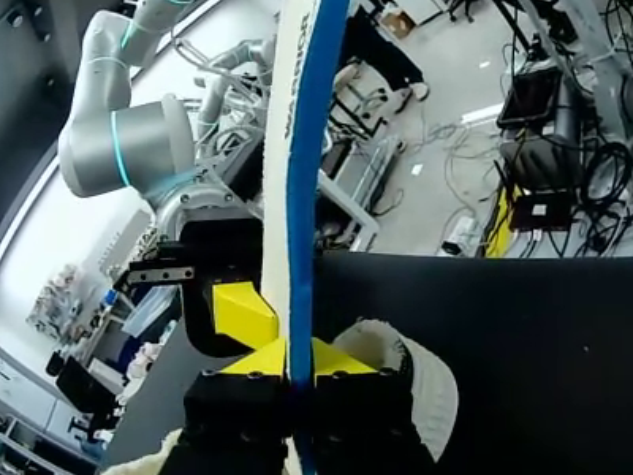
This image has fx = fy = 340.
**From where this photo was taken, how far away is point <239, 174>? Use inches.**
~49.5 in.

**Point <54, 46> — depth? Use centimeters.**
~244.2 cm.

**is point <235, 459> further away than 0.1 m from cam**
Nope.

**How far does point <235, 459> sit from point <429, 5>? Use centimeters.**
~426.9 cm.

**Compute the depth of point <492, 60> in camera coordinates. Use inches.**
~69.7 in.

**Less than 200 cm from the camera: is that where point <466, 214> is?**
Yep.

